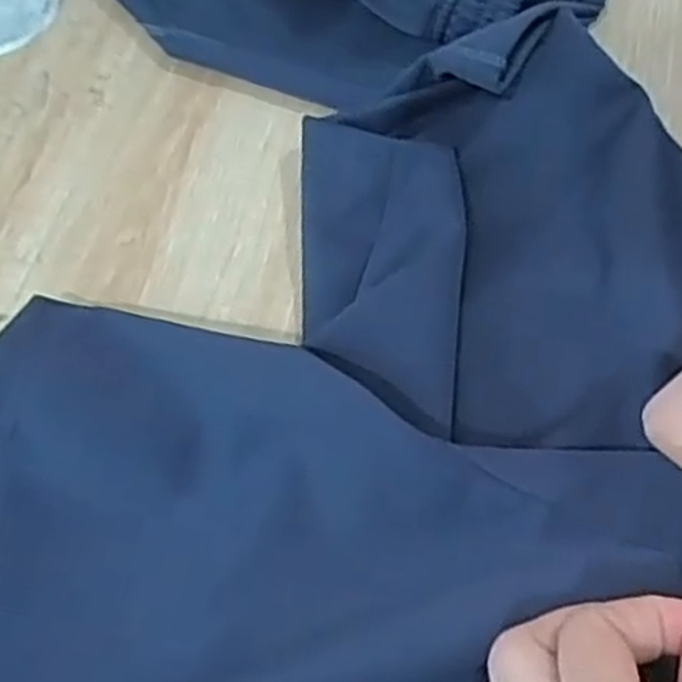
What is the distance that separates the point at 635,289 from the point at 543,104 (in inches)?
3.94

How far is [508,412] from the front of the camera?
34.6 centimetres

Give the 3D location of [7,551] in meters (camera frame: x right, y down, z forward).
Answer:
(-0.113, 0.071, 0.356)

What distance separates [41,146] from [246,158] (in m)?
0.103

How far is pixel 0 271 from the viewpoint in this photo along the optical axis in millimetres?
428

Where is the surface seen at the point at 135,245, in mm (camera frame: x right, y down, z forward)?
(-88, -44, 422)

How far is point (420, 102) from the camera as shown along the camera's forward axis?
0.403 meters

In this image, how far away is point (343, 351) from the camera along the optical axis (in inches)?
13.93

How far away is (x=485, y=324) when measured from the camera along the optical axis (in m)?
0.359

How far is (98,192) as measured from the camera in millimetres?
439

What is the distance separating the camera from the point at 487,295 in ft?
1.192

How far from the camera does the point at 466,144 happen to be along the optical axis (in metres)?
0.396

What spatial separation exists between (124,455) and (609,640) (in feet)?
0.647

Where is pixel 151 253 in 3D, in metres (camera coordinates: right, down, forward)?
(-0.081, -0.040, 0.417)

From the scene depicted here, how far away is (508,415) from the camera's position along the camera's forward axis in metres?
0.346

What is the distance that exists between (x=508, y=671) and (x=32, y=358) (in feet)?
0.737

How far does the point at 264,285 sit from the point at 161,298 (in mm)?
43

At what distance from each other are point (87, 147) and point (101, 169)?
17 mm
